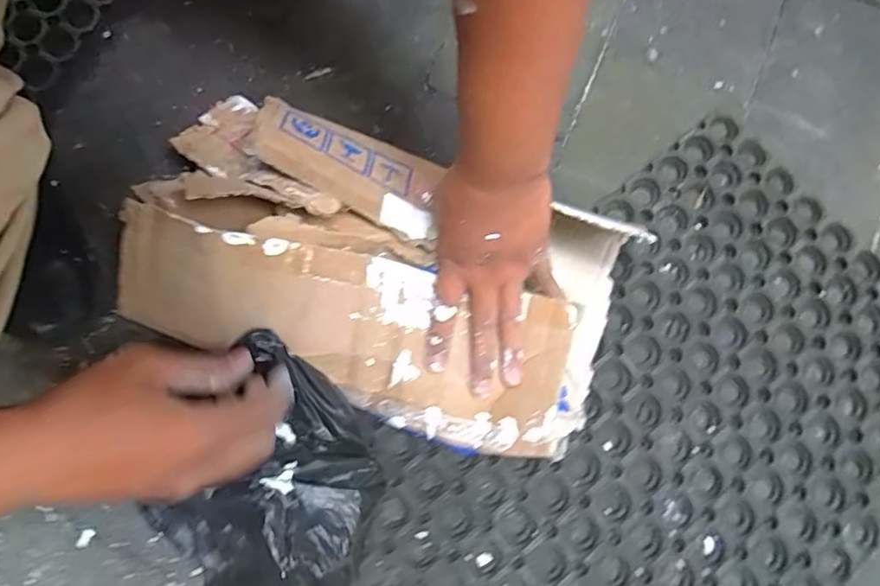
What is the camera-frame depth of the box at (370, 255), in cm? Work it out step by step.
Edge pixels: (123, 201), (592, 369)
Actual span across the view ≈ 38.2 cm
Span in pixels = √((592 - 123)² + (369 - 201)²) = 498 px
Focal length ≈ 600 px
Distance = focal length × actual span / span in pixels = 600 × 38.2 / 498 = 46.0 cm
